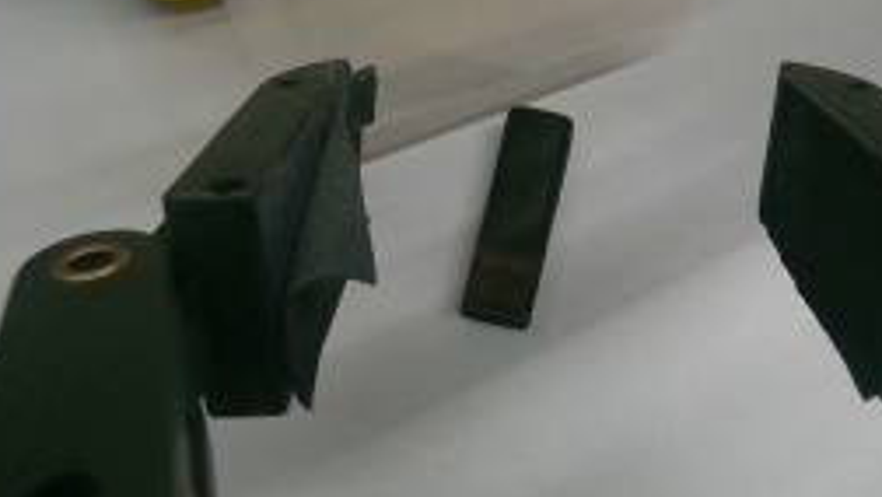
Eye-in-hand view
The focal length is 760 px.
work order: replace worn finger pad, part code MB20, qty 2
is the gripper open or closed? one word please open
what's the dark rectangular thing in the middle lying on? it's lying on a white surface.
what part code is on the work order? the part code is MB20.
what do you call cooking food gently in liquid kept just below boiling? simmering
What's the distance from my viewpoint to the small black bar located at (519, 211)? Somewhere near 18.5 cm.
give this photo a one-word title gripper
